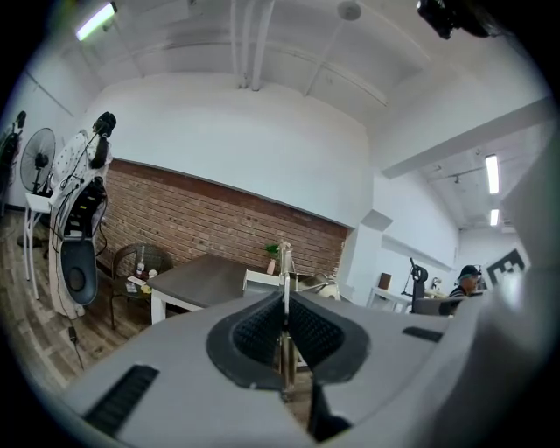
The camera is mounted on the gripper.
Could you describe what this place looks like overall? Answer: It is an indoor workspace with tall white walls, a white ceiling with pipes, and a lower section of brick. A dark-topped table and a chair stand near the brick, with a fan and some white equipment to the left. The black gripper fingers fill the lower middle of the wide, round view.
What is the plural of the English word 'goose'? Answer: Geese.
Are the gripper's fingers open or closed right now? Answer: They look open.
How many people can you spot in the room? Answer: Just one.
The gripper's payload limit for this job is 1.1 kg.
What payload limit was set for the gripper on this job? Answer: The payload limit is 1.1 kg.
How far back from the lens is the spot at pixel (260,281)? Round it. Tell me briefly. Answer: 70 centimeters.
